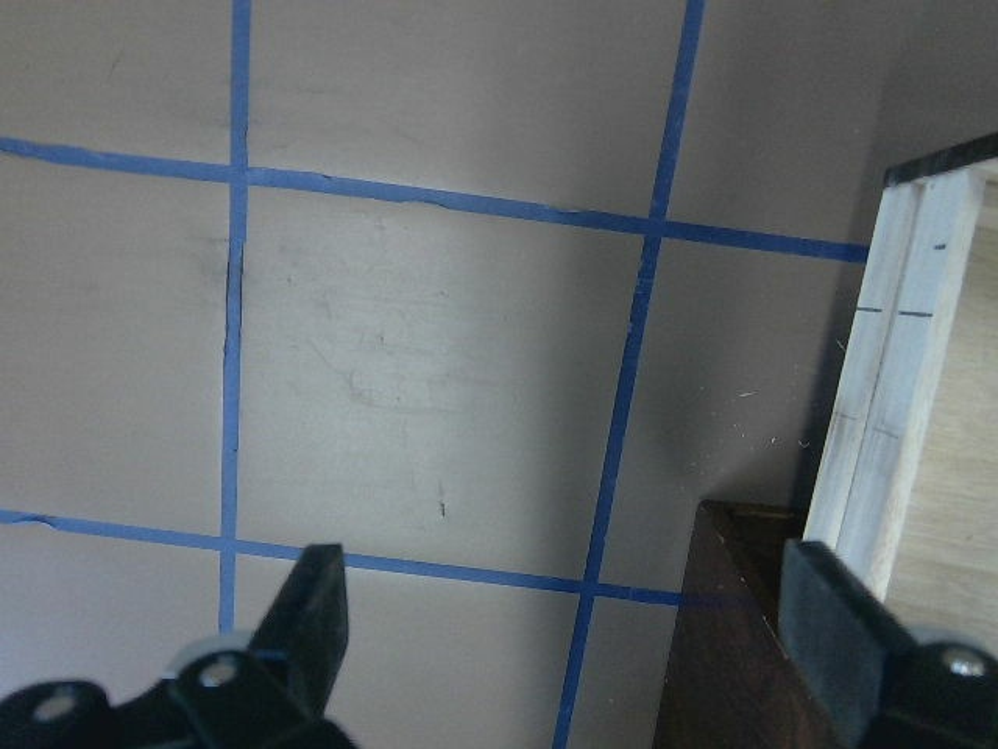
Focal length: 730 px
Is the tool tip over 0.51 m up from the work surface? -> No.
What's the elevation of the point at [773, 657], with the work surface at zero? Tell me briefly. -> It's 0.146 m up.
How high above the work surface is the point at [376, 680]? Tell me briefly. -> Its height is 0.000 m.
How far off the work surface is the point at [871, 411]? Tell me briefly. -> Its height is 0.133 m.
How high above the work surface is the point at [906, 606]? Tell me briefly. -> It's 0.127 m up.
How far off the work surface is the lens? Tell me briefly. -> It's 0.427 m up.
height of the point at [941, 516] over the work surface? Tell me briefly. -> Its height is 0.120 m.
